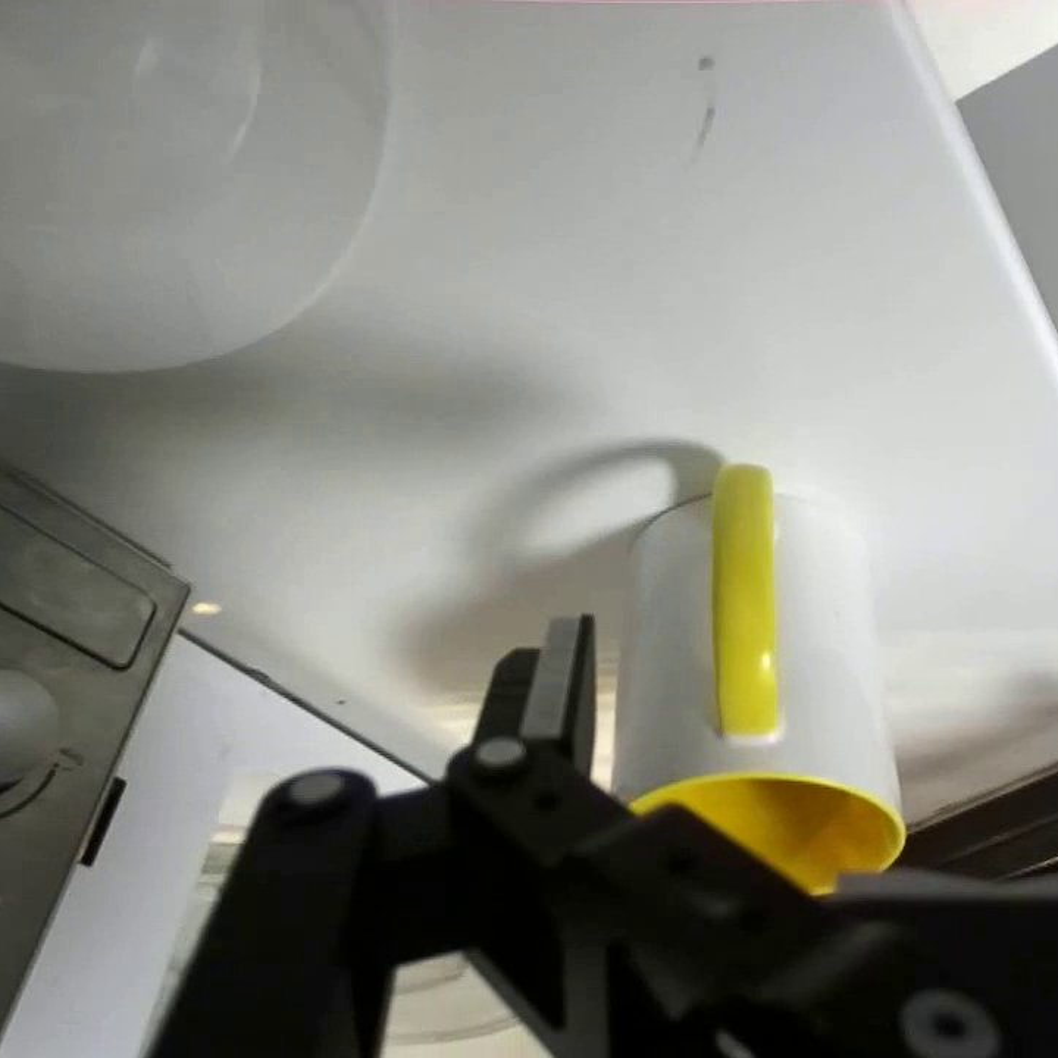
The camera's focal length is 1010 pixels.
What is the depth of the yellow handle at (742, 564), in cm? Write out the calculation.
Physical span ≈ 7.2 cm
Endpoints: (741, 464), (746, 735)
Apparent span = √((746 - 741)² + (735 - 464)²) = 271 px
Depth = focal length · physical span / apparent span = 1010 · 7.2 / 271 = 26.8 cm
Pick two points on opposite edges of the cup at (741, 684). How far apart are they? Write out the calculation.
Physical span ≈ 7.7 cm
Endpoints: (616, 702), (878, 665)
Apparent span = √((878 - 616)² + (702 - 665)²) = 265 px
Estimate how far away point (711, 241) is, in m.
0.242
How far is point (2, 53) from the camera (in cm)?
20.9
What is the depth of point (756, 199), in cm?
23.4
